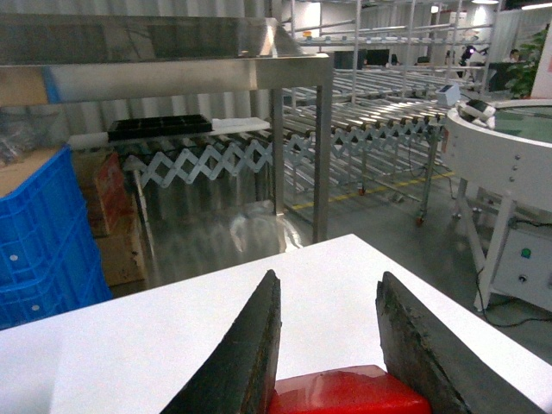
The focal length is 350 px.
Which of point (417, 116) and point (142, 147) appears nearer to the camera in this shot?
point (142, 147)

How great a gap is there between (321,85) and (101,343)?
33.82 inches

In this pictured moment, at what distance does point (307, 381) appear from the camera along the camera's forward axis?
0.256 feet

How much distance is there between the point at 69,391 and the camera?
46.3cm

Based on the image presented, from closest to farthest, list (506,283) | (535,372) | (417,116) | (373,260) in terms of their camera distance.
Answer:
(535,372), (373,260), (506,283), (417,116)

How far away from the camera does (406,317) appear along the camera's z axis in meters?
0.077

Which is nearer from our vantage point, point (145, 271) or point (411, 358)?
point (411, 358)

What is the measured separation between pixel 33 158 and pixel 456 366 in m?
0.966

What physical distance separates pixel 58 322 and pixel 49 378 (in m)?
0.121

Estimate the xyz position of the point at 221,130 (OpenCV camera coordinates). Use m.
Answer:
(-0.308, -0.429, 1.771)

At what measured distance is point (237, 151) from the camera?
167.3 centimetres

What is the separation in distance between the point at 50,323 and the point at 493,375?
0.684m

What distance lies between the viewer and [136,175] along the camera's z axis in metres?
1.468

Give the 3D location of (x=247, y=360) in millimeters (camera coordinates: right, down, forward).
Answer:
(-7, 28, 66)

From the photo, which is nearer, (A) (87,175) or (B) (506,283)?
(A) (87,175)

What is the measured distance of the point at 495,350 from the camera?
1.649 ft

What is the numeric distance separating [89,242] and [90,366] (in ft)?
1.721

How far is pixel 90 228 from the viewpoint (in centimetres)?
104.0

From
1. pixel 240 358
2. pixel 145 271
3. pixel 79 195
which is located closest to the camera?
pixel 240 358

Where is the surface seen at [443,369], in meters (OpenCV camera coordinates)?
(0.030, 0.028, 0.063)

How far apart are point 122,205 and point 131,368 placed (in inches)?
33.55

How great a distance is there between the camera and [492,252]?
1.504m

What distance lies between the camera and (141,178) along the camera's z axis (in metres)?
1.514
